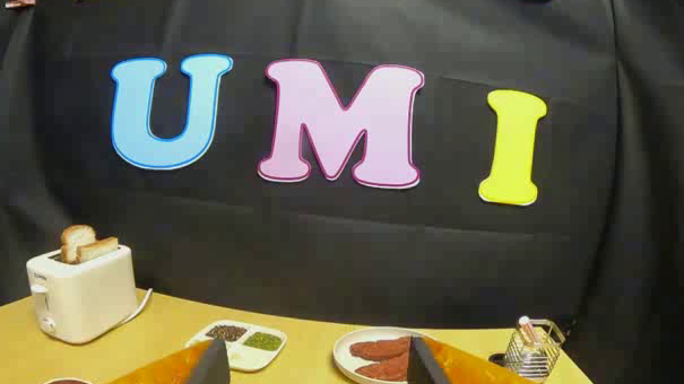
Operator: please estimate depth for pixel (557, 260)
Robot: 0.793 m
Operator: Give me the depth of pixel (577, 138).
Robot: 0.784 m
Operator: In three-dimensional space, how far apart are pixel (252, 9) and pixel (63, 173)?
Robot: 0.707 m
